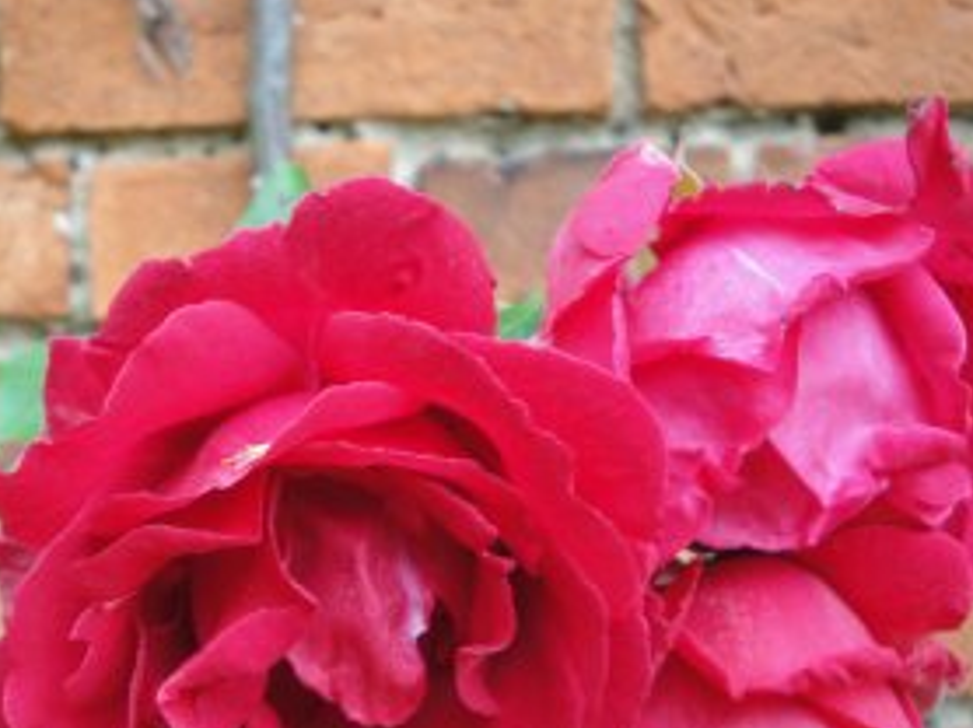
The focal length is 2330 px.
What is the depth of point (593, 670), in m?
0.40
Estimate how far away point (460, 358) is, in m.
0.39
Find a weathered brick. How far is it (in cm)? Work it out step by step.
Location: (341, 43)
Opposite edges: (5, 64), (607, 22)
Size in pixels = √((607 - 5)² + (64 - 22)²) = 603 px
Real size ≈ 20.3 cm
Depth = focal length · real size / size in pixels = 2330 · 20.3 / 603 = 78.4 cm
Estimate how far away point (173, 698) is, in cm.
40.7
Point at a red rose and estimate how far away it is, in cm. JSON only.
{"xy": [323, 575], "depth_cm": 41.4}
